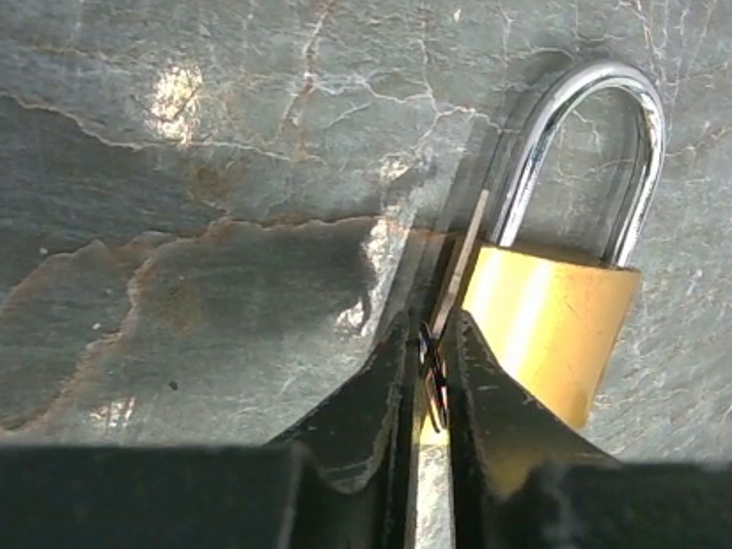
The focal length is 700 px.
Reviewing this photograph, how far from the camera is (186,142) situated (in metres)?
0.122

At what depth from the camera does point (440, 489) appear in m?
0.198

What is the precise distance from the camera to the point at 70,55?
108 mm

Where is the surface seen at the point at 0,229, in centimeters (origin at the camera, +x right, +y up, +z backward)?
(-5.6, 0.7, -11.3)

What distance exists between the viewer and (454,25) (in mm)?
141

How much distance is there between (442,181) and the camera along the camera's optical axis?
0.156 meters

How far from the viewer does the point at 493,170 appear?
0.536 feet

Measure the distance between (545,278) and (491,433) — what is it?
84mm

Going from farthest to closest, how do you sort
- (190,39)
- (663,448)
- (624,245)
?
(663,448) > (624,245) > (190,39)

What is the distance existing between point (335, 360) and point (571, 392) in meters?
0.069

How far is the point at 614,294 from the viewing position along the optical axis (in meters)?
0.182

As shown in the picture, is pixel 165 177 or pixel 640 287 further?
pixel 640 287

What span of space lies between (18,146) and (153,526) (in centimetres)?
9.0

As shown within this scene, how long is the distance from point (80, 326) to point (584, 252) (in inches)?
5.13

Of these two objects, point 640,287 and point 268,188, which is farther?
point 640,287

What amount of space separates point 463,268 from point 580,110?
0.174ft

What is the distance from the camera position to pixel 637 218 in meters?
0.183

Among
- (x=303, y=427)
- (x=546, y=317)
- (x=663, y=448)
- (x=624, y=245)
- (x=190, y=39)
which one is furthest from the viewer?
(x=663, y=448)

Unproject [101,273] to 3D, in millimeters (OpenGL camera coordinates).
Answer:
(-45, 0, -124)

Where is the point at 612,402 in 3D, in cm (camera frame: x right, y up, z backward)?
(8.5, -4.5, -23.5)

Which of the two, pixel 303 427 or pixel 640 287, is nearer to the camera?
pixel 303 427

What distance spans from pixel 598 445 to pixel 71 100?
0.091 m

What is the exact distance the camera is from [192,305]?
135 millimetres
